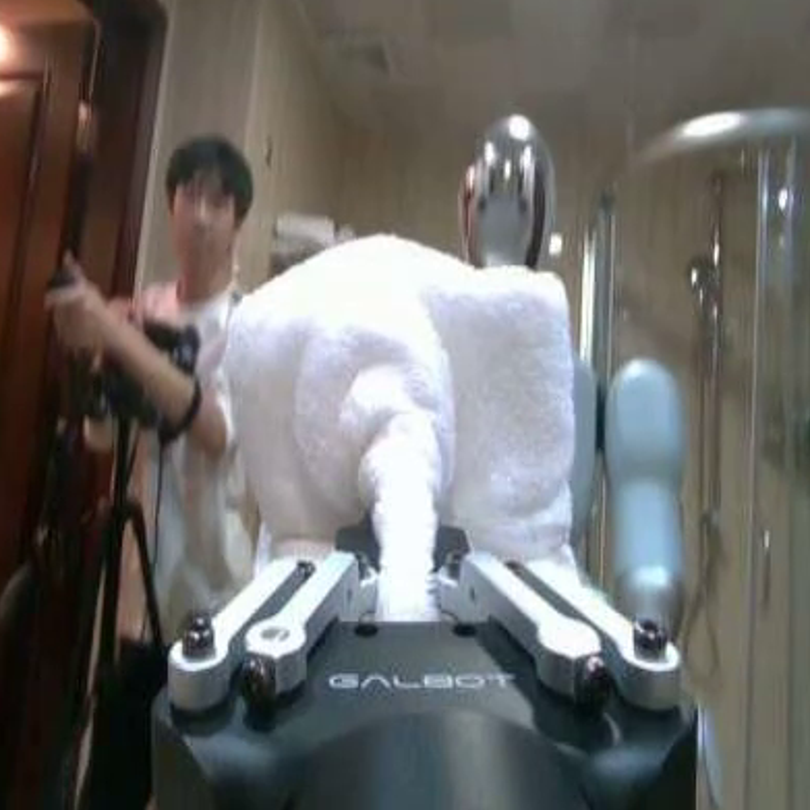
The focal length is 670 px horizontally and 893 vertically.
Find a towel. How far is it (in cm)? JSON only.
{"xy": [402, 375], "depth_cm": 18.9}
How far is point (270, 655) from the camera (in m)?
0.121
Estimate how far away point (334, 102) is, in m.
2.613
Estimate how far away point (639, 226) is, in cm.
230.8
